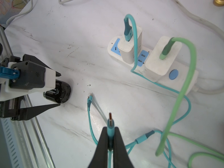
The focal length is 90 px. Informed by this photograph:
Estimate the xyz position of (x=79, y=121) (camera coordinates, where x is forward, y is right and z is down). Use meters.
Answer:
(0.247, -0.084, 0.090)

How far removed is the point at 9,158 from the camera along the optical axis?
0.291m

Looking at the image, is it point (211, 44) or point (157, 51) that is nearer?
point (157, 51)

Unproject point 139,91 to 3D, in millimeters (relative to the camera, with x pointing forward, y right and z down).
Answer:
(218, 64, 16)

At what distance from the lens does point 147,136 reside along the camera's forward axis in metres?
0.192

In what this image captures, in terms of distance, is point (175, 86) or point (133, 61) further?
point (133, 61)

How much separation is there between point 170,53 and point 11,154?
1.606 feet

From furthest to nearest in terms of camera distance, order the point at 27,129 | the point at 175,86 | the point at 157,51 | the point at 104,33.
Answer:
the point at 27,129, the point at 104,33, the point at 175,86, the point at 157,51

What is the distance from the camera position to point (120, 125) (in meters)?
0.218

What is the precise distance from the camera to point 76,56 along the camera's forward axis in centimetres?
28.4

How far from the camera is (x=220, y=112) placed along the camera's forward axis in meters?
0.176

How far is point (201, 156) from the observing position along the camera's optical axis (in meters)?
0.174

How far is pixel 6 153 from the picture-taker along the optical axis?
11.74 inches

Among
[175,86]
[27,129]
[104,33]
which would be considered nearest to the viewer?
[175,86]

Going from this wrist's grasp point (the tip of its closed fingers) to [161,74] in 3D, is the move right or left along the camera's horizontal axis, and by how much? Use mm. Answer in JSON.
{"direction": "right", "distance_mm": 72}

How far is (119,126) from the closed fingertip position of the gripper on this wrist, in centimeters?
13.1

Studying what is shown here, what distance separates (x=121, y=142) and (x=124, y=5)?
0.317 m

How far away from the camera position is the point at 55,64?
0.302 metres

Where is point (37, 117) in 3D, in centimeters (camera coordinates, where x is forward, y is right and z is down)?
(28.6, -22.8, 9.5)

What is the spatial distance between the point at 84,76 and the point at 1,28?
1.744 ft

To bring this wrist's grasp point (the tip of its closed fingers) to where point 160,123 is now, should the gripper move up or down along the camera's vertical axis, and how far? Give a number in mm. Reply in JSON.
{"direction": "down", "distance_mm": 29}

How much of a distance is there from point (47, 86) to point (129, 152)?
0.198 m

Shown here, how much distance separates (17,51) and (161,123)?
1.803ft

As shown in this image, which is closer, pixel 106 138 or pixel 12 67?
pixel 106 138

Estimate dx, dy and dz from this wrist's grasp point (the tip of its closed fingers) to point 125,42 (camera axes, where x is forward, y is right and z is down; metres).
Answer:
(0.057, 0.023, -0.111)

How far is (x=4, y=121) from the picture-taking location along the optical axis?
32.3 cm

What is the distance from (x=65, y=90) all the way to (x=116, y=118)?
148 mm
